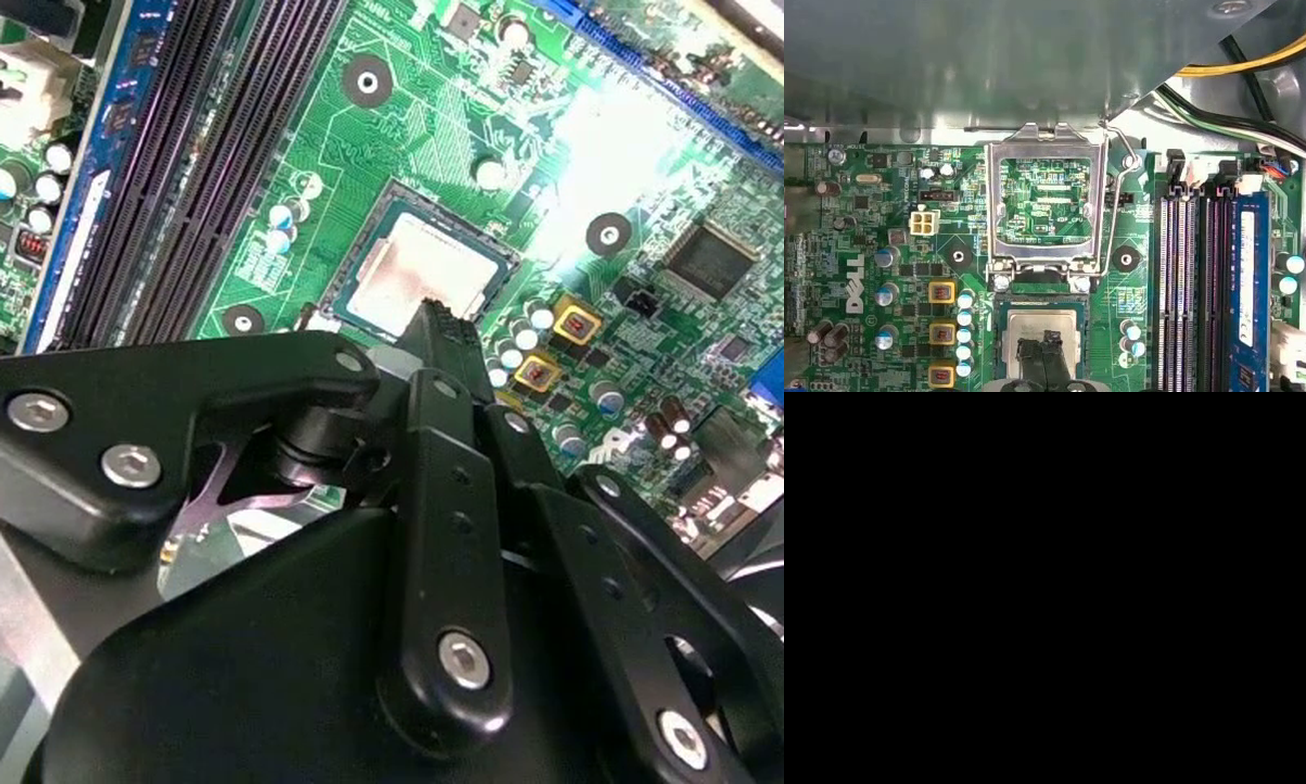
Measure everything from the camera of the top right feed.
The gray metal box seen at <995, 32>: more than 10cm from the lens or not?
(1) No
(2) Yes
1
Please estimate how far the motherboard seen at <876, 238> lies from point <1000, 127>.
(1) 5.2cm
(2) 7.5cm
2
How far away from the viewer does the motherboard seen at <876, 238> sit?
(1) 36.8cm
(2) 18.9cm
2
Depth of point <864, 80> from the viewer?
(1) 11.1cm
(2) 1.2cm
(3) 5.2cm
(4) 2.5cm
1
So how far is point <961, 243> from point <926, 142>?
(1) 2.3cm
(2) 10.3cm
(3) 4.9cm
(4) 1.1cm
3
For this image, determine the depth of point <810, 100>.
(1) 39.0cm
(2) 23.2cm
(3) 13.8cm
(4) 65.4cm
3
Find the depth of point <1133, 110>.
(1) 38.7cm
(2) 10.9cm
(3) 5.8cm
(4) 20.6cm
4
